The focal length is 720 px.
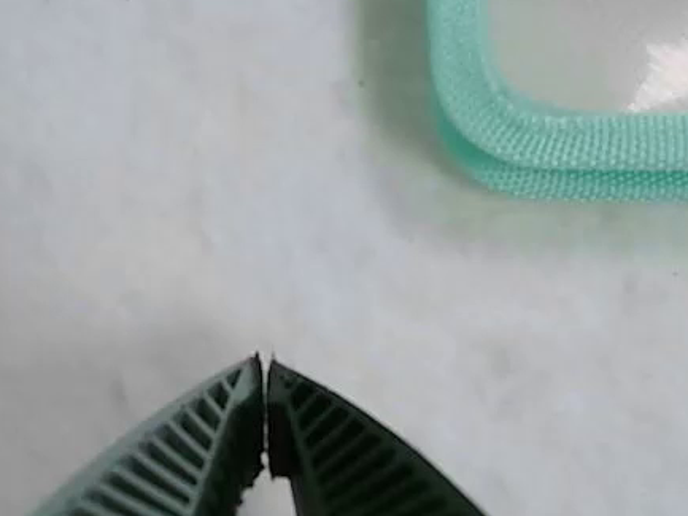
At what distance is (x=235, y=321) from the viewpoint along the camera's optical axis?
0.625 ft

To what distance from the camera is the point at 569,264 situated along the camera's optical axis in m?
0.191

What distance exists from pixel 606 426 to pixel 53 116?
169 mm

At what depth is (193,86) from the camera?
0.198m

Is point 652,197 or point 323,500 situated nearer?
point 323,500

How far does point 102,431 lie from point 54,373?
0.020m

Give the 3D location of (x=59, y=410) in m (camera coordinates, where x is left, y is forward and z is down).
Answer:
(0.075, 0.188, 0.040)

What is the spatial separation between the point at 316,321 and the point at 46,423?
0.077m

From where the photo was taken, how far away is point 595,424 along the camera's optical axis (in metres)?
0.186

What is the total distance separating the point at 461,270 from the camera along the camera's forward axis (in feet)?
0.627

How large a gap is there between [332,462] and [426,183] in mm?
105

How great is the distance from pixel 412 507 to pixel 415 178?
0.374 feet

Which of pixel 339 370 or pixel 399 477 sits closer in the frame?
pixel 399 477

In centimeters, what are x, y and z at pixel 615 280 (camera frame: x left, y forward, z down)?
(-7.0, 19.0, 0.6)

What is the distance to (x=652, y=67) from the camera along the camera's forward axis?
0.198 metres

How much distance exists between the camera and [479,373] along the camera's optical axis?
188 millimetres

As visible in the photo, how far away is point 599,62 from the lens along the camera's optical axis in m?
0.199

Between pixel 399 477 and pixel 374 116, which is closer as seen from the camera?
pixel 399 477

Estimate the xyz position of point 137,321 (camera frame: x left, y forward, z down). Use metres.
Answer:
(0.056, 0.191, 0.017)

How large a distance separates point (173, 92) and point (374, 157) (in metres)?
0.059

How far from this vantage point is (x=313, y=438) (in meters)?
0.111
